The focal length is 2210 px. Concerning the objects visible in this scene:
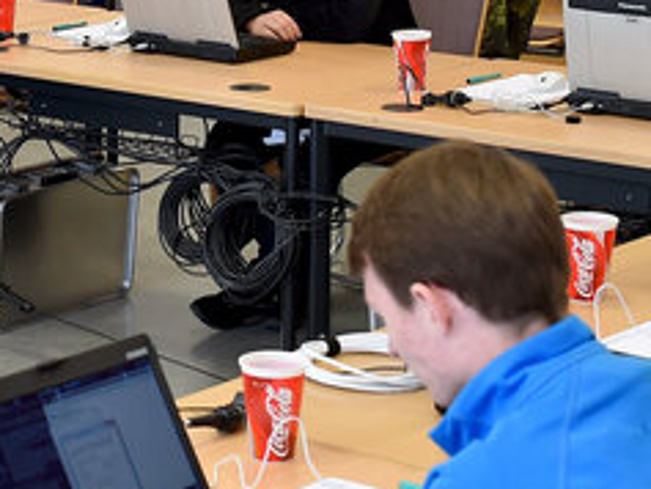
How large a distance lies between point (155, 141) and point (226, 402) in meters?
2.62

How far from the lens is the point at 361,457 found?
110 inches

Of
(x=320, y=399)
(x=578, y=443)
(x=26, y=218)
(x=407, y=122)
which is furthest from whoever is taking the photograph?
(x=26, y=218)

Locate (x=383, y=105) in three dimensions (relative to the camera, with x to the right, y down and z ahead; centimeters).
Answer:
(12, -30, 479)

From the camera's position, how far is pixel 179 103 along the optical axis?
5.03 m

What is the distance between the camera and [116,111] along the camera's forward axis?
5.14m

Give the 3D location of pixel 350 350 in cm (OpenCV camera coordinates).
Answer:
(3, 15, 319)

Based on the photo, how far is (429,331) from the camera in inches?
77.3

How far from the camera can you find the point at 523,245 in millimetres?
1933

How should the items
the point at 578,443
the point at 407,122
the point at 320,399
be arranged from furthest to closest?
1. the point at 407,122
2. the point at 320,399
3. the point at 578,443

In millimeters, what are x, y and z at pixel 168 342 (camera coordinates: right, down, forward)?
(-390, 244, 5528)

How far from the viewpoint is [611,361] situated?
1.93 meters

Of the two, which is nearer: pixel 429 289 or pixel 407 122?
pixel 429 289

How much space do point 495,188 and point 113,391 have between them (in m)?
0.61

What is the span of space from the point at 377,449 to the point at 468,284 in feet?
2.99

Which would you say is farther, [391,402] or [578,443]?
[391,402]

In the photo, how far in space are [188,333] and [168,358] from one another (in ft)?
0.72

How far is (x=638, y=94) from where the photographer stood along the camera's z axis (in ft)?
15.2

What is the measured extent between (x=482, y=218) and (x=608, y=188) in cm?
253

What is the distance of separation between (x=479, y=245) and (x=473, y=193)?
0.15 feet

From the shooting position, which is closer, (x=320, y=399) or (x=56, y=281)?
(x=320, y=399)

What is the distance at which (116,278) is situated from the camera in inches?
232

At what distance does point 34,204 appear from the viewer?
554 cm
